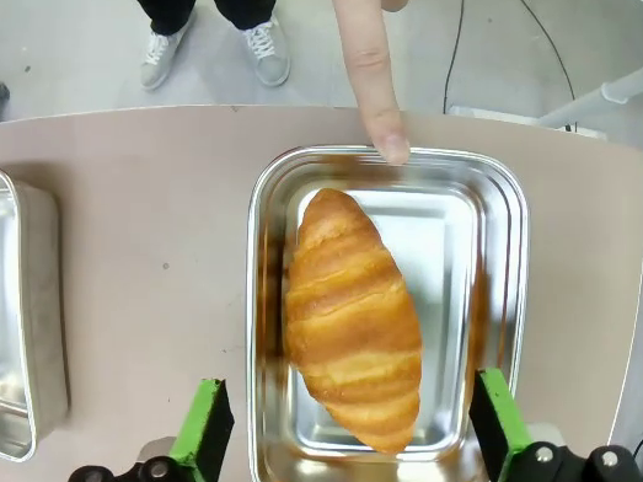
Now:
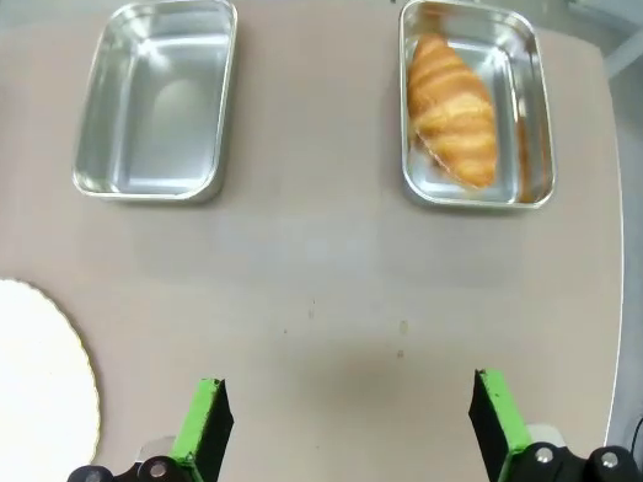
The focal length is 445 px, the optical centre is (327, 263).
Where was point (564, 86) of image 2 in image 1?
[572, 242]
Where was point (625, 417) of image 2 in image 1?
[626, 437]
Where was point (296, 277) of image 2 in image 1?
out of view
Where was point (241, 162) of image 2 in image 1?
[85, 377]
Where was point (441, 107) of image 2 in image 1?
[324, 365]
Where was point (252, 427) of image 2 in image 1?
out of view
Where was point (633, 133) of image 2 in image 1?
out of view
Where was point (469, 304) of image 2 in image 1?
out of view
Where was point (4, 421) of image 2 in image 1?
out of view
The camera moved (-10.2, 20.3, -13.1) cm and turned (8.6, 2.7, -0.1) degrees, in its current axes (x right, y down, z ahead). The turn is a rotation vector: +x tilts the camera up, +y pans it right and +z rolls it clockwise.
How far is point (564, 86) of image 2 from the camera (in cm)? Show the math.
In image 1: (572, 242)
Lens distortion: too large to triangulate
Estimated depth ≈ 38.0 cm
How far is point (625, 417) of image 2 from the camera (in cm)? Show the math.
In image 1: (626, 437)
Lens distortion: too large to triangulate
Estimated depth ≈ 119.4 cm
